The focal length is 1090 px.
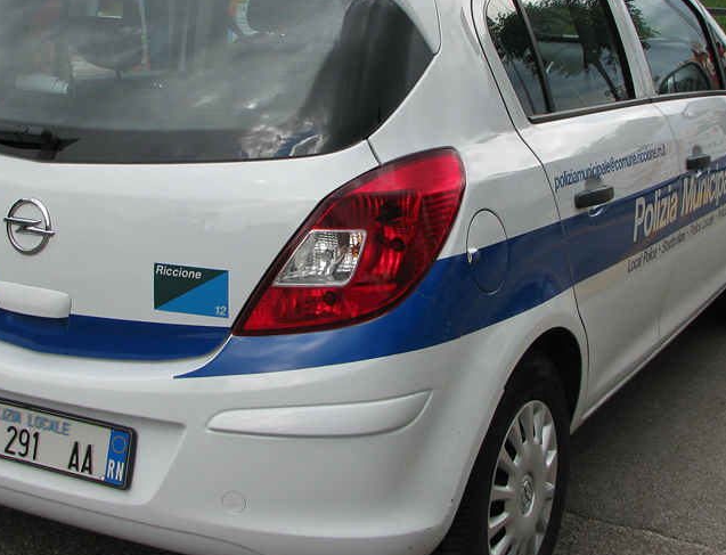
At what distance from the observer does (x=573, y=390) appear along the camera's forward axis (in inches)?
121

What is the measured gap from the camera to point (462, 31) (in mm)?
2638

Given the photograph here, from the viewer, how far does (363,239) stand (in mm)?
2244

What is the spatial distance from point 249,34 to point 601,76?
1.36 m

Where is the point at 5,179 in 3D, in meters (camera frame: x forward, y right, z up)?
(2.40, -0.80, 0.22)

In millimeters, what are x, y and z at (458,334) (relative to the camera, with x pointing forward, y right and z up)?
(2366, 205, -122)

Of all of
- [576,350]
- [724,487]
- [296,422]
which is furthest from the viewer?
[724,487]

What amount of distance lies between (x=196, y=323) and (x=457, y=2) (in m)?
1.04

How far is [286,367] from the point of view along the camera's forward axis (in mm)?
2215

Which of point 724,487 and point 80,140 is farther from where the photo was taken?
point 724,487

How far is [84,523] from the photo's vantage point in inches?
95.2

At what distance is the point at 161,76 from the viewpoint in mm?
2433

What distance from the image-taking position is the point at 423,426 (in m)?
2.31

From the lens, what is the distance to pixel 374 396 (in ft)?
7.31

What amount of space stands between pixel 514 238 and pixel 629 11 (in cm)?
149

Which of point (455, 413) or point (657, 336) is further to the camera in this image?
point (657, 336)

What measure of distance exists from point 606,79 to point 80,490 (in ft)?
6.67

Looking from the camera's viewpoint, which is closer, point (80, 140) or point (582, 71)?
point (80, 140)

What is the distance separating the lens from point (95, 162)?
2345 mm

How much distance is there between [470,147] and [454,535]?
88 centimetres

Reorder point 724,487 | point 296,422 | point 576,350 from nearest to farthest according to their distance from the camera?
point 296,422 → point 576,350 → point 724,487

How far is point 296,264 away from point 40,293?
598 mm

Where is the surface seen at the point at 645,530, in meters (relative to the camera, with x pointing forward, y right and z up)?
(3.28, 0.82, -0.74)
